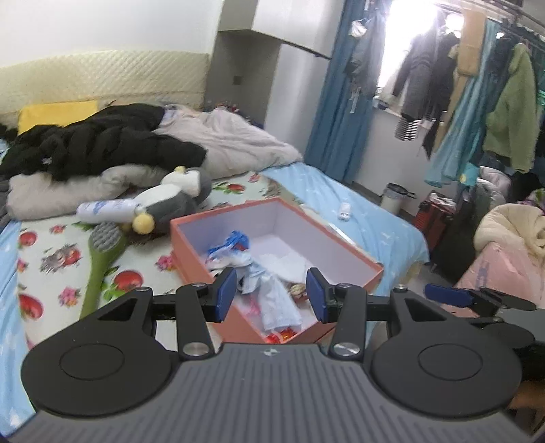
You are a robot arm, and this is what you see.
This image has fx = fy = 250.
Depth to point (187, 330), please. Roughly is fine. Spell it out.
Seven centimetres
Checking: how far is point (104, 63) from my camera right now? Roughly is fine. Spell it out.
One hundred thirty-three centimetres
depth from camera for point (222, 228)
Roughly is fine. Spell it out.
Sixty-one centimetres
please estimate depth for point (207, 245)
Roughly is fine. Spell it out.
Sixty centimetres
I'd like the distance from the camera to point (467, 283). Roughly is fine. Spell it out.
One hundred nine centimetres
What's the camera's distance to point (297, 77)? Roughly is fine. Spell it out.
Two hundred sixteen centimetres
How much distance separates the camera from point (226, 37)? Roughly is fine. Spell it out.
One hundred eighty-eight centimetres
